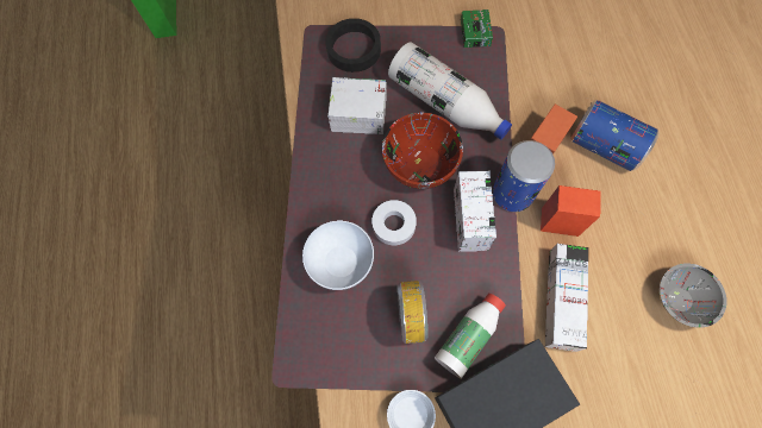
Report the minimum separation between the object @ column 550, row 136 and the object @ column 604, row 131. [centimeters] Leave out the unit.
0.7
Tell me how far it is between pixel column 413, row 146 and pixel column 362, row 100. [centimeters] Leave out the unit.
11.2
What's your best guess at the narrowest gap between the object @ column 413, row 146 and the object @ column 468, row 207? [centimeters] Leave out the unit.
0.7
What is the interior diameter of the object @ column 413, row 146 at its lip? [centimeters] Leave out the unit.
11.6
